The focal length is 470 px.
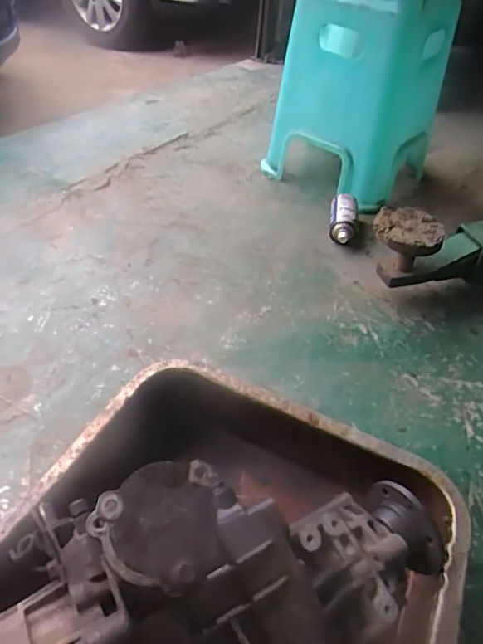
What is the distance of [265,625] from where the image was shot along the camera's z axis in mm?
374

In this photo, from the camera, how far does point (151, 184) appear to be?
1.225m

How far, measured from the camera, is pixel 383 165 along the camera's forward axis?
1.259 m

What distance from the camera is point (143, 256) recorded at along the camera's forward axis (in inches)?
39.65

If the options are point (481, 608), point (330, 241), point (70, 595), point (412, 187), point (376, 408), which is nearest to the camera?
point (70, 595)

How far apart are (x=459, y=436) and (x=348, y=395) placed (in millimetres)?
171

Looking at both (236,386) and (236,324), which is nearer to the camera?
(236,386)

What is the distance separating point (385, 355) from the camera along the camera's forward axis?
0.822 m

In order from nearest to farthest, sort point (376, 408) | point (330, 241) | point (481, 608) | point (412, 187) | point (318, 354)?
point (481, 608) < point (376, 408) < point (318, 354) < point (330, 241) < point (412, 187)

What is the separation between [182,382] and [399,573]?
1.107 feet

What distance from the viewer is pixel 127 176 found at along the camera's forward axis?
1.243 m

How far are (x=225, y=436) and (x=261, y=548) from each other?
0.275m

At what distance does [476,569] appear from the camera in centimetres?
58.0

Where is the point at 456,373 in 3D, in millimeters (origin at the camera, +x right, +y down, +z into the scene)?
(364, 88, 800)

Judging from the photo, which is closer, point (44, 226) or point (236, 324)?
point (236, 324)

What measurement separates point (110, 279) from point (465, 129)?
1.316 metres

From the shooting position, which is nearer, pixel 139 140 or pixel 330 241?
pixel 330 241

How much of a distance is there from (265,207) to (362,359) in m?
0.542

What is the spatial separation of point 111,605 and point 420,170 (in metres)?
1.220

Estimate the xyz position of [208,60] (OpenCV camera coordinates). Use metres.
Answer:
(-0.157, -1.249, 2.265)

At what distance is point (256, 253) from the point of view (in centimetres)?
102.6

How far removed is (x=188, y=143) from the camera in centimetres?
140.9

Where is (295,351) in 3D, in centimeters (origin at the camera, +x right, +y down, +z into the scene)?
(9.5, 5.1, 82.4)
